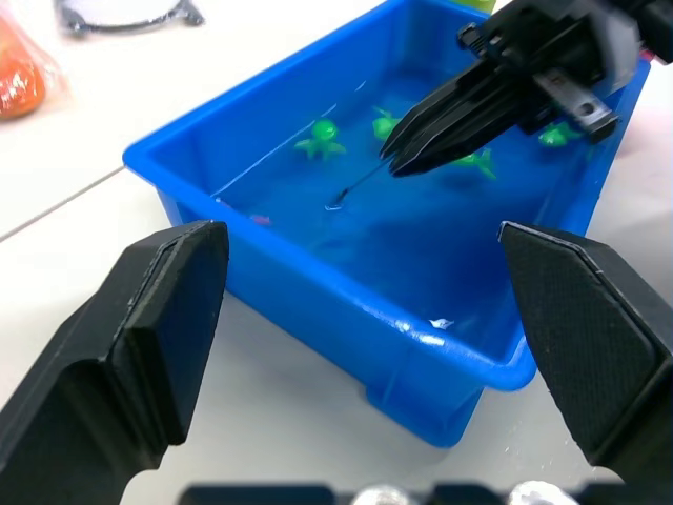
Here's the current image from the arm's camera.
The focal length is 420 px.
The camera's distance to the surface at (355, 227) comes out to 240 millimeters.
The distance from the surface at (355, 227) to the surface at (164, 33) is 366 millimeters.
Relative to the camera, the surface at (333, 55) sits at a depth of 277 millimeters.
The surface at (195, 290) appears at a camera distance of 73 millimeters.
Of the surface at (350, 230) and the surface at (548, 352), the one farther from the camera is the surface at (350, 230).
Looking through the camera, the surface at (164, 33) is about 446 millimeters away.
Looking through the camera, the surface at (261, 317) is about 218 millimeters away.
